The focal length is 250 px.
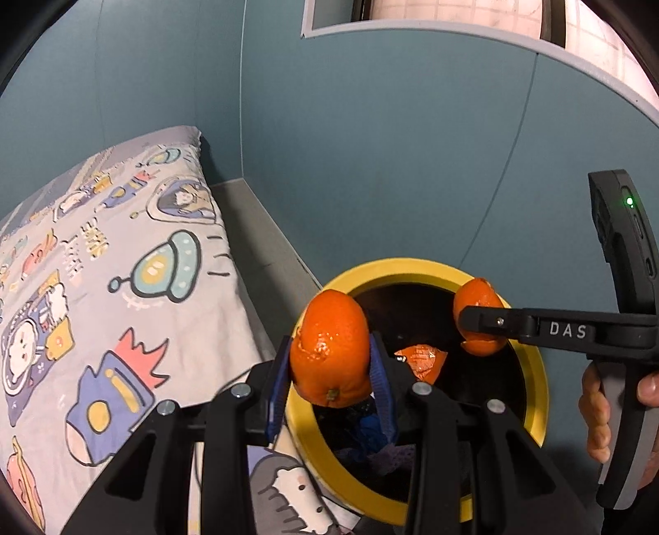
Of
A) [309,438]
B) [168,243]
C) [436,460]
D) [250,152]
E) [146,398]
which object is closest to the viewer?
[436,460]

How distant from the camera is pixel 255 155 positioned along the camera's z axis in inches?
47.58

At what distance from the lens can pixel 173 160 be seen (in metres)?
0.62

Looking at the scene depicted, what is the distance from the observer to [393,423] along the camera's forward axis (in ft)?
0.21

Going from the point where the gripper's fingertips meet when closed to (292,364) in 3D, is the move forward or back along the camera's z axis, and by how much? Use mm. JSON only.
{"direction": "back", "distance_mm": 26}

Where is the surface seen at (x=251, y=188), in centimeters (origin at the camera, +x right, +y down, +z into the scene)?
(-49.0, -56.8, 145.2)

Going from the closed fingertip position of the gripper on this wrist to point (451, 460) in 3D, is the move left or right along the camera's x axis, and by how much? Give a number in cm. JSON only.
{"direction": "right", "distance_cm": 3.0}

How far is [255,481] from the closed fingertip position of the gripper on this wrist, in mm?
160

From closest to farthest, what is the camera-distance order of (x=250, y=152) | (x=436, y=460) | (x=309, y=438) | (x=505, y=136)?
(x=436, y=460)
(x=309, y=438)
(x=505, y=136)
(x=250, y=152)

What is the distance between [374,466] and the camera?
270 mm

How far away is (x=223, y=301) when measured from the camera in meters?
0.30

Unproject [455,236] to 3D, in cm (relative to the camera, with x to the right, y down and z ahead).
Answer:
(21.6, -7.5, 39.4)

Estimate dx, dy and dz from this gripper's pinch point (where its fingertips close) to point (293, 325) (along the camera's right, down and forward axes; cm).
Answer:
(-12.4, 12.1, 71.4)

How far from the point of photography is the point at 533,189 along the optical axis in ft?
0.79

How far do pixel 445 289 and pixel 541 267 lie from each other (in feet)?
0.54

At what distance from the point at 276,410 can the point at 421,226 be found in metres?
0.45

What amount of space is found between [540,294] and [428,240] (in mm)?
234

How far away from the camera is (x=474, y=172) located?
0.32 meters

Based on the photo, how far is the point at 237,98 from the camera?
45.10 inches

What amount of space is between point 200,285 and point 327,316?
0.27 m

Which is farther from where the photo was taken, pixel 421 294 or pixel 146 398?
pixel 421 294

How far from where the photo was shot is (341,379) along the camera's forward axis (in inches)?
3.87

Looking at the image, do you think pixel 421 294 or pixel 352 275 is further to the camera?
pixel 421 294

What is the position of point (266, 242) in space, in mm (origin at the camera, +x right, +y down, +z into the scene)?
(-289, -170, 1121)

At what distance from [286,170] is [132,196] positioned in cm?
59.7

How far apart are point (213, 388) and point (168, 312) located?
0.407 feet

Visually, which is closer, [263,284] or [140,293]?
[140,293]
